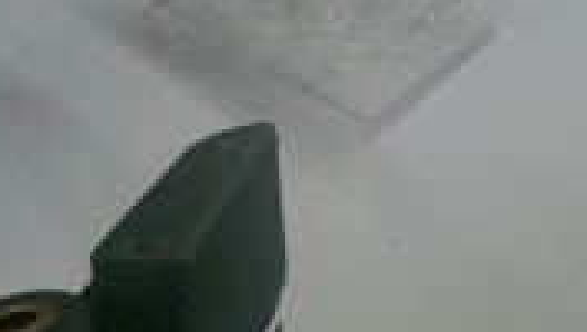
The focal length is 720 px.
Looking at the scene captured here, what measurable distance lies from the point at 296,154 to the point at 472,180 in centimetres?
6.8

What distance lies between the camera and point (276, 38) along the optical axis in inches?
12.18

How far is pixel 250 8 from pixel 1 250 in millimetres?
128

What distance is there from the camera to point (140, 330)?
2.92 inches

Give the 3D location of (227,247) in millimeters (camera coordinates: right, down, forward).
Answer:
(-7, 9, 81)

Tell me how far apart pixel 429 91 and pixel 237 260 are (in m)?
0.218

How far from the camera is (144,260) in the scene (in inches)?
2.85

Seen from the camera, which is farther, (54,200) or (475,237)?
(54,200)

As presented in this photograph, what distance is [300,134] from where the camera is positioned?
0.286 metres

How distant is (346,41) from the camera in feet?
0.889

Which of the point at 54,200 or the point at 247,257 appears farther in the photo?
the point at 54,200

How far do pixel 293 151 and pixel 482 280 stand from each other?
0.308 ft

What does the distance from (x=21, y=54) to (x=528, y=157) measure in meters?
0.241

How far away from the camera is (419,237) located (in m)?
0.237

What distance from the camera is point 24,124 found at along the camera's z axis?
32.6 cm

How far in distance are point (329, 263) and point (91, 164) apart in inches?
4.38

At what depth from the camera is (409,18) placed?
27.0cm

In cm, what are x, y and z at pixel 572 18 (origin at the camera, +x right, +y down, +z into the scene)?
(12.3, -6.6, 30.3)

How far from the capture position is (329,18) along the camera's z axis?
0.279m

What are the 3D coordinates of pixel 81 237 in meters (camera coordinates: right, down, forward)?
(-0.072, 0.025, 0.271)

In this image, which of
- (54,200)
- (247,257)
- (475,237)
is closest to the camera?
(247,257)

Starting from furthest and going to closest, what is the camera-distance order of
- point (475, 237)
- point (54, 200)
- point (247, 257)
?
point (54, 200)
point (475, 237)
point (247, 257)
